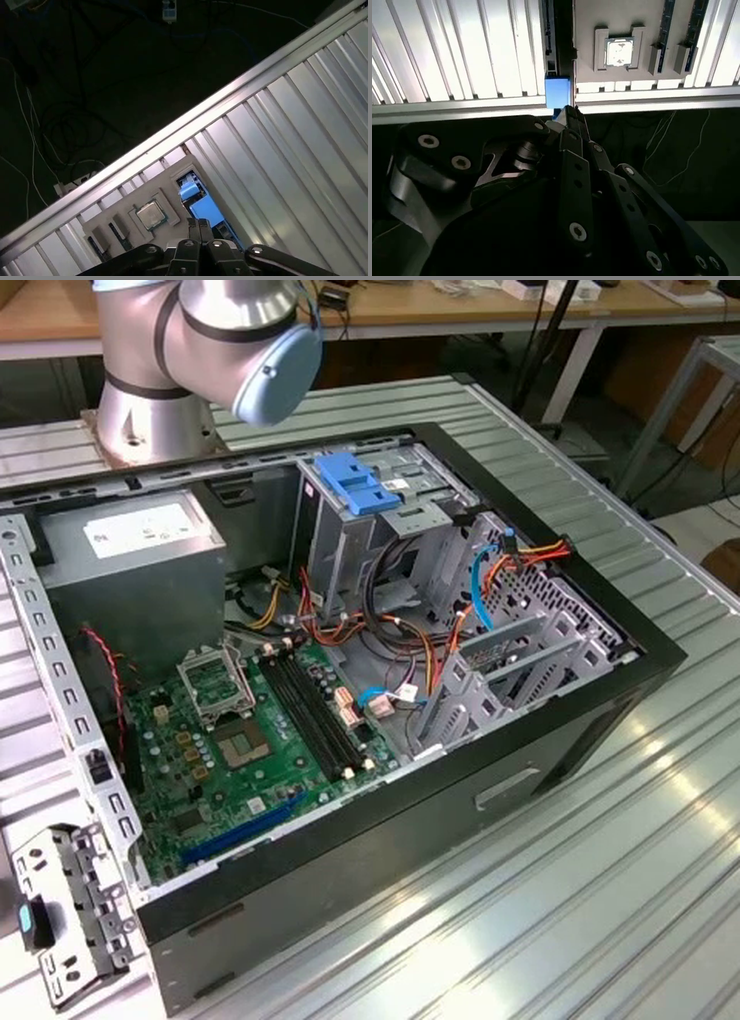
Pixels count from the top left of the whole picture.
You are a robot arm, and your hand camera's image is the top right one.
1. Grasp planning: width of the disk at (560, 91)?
About 2.0cm.
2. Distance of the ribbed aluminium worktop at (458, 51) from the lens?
About 32.4cm.
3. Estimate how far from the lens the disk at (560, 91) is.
About 18.6cm.
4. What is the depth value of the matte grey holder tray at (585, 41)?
About 30.4cm.
